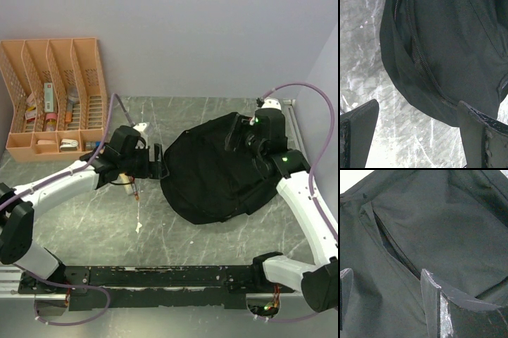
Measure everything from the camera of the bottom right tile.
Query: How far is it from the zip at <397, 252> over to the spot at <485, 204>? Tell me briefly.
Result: ~164 mm
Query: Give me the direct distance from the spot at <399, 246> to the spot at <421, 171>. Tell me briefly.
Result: Just about 134 mm.
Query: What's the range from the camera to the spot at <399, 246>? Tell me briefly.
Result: Roughly 290 mm.
